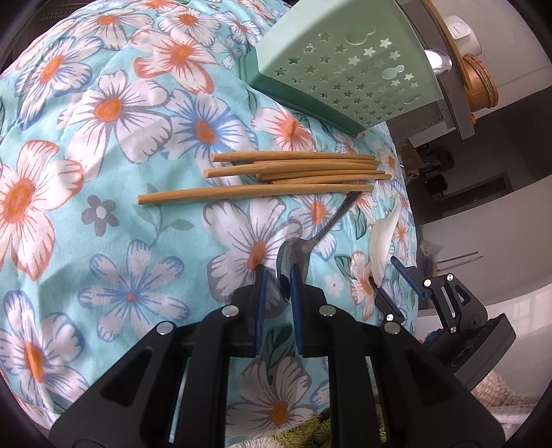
Q: Does the point at (450, 203) appear deeper in the image than the point at (108, 224)? (Y/N)
A: Y
Q: When you look at this photo, can you tell me which of the two, the point at (338, 380) or the point at (339, 201), is positioned farther away from the camera that took it?
A: The point at (339, 201)
Q: farther from camera: the point at (428, 136) than the point at (408, 154)? (Y/N)
A: Y
